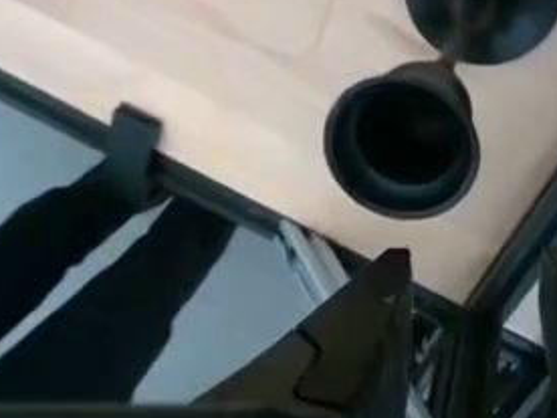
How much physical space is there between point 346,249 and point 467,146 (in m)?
0.25

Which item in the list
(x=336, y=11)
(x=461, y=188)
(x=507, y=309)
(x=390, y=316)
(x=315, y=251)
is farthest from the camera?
(x=315, y=251)

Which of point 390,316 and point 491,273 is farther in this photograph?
point 491,273

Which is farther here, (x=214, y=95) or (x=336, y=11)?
(x=214, y=95)

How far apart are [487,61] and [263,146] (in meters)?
0.13

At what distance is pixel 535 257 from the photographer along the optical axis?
313 mm

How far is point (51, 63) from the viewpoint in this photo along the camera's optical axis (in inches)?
14.84

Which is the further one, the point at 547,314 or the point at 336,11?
the point at 336,11

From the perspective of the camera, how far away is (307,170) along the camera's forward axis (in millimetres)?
354

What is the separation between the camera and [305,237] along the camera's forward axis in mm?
375

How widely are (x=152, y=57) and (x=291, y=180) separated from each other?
9.6 cm

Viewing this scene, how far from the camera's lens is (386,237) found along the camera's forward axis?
35.9 centimetres

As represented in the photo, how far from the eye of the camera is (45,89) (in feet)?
1.27

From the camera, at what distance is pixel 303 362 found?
6.8 cm

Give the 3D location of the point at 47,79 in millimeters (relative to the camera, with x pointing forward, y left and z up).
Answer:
(384, 124, 72)

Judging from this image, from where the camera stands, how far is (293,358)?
0.227 ft

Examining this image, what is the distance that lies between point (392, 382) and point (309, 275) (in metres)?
0.29

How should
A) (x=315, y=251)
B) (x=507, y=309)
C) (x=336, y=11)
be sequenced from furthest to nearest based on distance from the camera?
(x=315, y=251)
(x=507, y=309)
(x=336, y=11)

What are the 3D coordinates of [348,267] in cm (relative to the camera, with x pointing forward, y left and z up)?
(37.5, -4.1, -3.3)

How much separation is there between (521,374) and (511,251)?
2.82 inches

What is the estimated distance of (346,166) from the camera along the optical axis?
0.454 feet

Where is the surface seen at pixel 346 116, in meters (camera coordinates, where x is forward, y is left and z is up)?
(0.133, -0.014, 0.019)

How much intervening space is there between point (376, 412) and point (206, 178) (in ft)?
1.04
